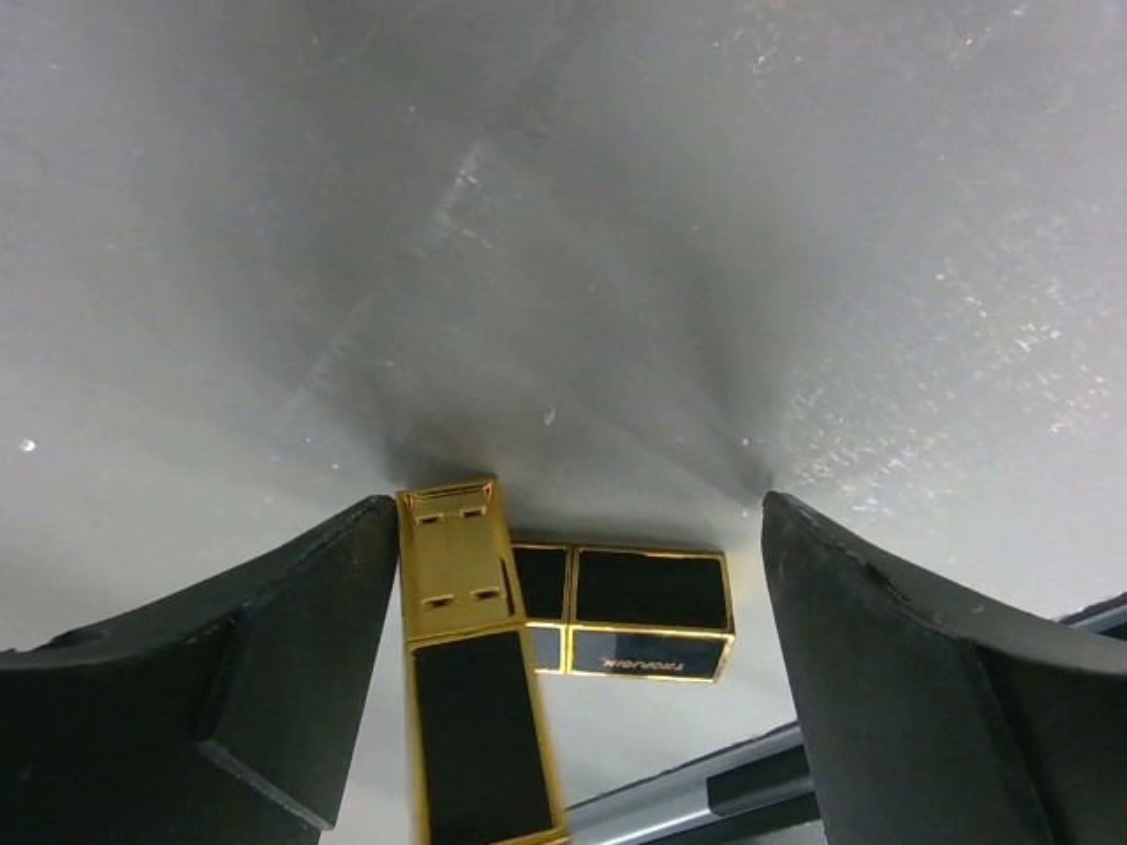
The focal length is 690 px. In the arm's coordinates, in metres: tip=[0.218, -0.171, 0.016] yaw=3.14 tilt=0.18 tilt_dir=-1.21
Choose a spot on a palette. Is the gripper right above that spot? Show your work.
Palette: pixel (626, 608)
Spot straight below the gripper: (579, 490)
Gap right in the image ≈ 0.011 m
Gap up in the image ≈ -0.021 m
Image right, in the arm's axes = (cos(yaw), sin(yaw)) = (cos(3.14), sin(3.14)) = (-1.000, 0.002)
Image up, in the arm's axes = (-sin(yaw), cos(yaw)) = (-0.002, -1.000)
Move = gap right × image right + gap up × image up = 0.011 × (-1.000, 0.002) + (-0.021) × (-0.002, -1.000) = (-0.011, 0.021) m
Target = tip + move = (0.218, -0.171) + (-0.011, 0.021) = (0.207, -0.150) m
Distance to move = √((-0.011)² + 0.021²) = 0.024 m
Lined up (within 0.02 m)? 0.024 ≥ 0.02, so no
